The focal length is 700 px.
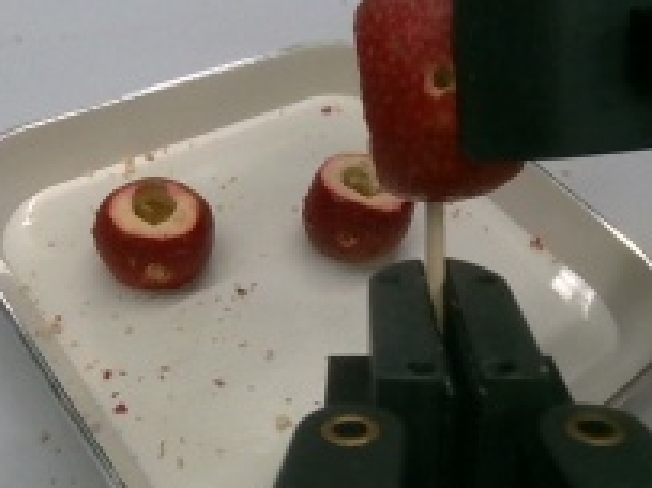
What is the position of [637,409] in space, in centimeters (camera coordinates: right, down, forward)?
(8.4, 4.4, 18.1)

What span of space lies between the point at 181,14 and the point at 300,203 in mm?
110

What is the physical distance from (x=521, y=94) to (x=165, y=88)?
153mm

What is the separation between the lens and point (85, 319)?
0.172 m

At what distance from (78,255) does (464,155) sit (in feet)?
0.425

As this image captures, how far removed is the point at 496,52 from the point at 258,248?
125mm

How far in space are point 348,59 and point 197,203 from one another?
9.4 centimetres

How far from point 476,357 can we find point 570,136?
2.7 centimetres

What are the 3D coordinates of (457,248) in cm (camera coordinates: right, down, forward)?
(4.0, 0.2, 20.8)

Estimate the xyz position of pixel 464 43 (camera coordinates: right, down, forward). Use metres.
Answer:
(0.016, -0.023, 0.081)

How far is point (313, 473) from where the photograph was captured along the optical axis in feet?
0.195

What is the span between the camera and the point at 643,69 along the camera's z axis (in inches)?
2.96

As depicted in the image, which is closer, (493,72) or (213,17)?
(493,72)

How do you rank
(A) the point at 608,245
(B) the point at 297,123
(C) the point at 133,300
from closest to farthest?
(C) the point at 133,300, (A) the point at 608,245, (B) the point at 297,123

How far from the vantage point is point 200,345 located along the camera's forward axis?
0.563ft

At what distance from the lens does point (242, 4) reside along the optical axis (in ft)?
0.937

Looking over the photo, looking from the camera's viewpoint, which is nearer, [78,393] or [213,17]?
[78,393]

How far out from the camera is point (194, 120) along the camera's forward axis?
0.221m

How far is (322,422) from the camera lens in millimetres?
67

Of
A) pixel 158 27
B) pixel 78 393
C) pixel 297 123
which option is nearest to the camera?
pixel 78 393

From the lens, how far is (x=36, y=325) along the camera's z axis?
16.4cm

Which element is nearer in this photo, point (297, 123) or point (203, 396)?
point (203, 396)

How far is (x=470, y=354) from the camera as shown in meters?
0.076
